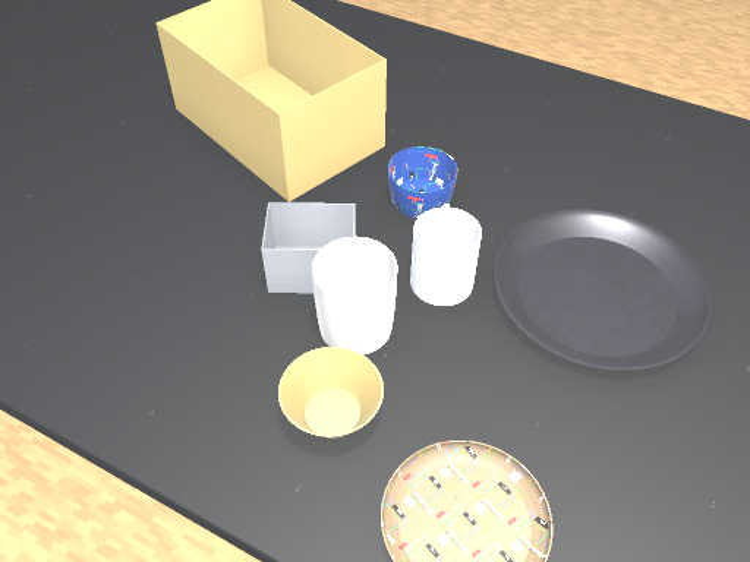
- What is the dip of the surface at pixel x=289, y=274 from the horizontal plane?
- About 90 deg.
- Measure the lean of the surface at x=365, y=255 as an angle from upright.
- About 1 deg.
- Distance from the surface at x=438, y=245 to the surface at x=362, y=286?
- About 12.4 centimetres.
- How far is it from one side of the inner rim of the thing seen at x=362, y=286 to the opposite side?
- About 9.5 centimetres.
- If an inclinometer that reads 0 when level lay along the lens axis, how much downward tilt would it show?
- About 49 deg.
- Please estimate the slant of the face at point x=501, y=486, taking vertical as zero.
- About 89 deg.
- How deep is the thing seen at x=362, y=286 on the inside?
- About 11.0 centimetres.
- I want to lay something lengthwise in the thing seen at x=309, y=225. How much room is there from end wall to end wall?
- About 11.2 centimetres.
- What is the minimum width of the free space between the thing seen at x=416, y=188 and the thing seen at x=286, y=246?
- About 8.8 centimetres.
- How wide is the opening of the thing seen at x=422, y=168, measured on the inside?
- About 9.8 centimetres.
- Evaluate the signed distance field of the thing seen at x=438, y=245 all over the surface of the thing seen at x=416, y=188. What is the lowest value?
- About 3.9 centimetres.
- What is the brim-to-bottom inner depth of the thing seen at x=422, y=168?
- About 5.6 centimetres.
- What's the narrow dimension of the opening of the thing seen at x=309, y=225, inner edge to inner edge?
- About 8.2 centimetres.
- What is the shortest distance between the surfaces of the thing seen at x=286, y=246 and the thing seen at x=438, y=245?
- About 7.5 centimetres.
